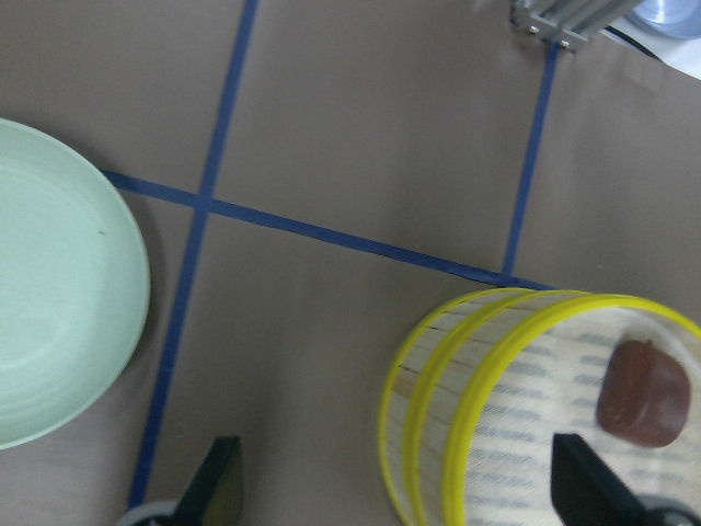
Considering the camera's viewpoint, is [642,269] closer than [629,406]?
No

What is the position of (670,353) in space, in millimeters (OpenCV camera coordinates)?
(214, 62, 343)

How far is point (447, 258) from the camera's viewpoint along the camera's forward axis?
0.41 m

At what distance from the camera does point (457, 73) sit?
0.41m

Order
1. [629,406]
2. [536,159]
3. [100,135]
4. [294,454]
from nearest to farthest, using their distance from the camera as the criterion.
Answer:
[629,406] → [100,135] → [294,454] → [536,159]

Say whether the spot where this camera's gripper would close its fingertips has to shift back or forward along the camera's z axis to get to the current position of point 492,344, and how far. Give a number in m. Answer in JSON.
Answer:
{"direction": "forward", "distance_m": 0.136}

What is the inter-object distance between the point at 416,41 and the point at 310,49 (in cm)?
8.8

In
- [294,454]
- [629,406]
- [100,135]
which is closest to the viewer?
[629,406]

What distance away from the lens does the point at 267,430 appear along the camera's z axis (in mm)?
364

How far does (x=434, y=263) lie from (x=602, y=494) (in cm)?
29.2

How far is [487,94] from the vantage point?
0.42 metres

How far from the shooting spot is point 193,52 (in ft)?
1.18

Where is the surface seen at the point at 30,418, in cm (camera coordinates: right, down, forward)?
(-20.3, 9.7, 31.5)

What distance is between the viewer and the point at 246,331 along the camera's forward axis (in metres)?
0.36

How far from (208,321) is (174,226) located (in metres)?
0.07

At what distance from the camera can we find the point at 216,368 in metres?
0.36

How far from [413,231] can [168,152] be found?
189 millimetres

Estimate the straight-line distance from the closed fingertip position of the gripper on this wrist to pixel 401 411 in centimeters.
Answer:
19.1

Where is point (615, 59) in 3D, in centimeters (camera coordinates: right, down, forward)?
(23.4, -18.3, 45.6)

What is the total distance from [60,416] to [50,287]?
82 millimetres

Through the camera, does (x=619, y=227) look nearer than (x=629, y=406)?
No

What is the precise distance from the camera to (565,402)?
0.33 meters

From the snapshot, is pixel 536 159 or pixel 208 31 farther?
pixel 536 159

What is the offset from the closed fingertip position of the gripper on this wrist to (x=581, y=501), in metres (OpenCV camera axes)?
(0.045, 0.002, -0.033)

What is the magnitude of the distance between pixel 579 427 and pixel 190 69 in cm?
36.1

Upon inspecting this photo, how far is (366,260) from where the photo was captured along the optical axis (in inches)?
15.27

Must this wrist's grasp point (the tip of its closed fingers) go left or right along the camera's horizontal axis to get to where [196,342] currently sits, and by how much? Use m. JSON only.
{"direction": "left", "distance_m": 0.122}
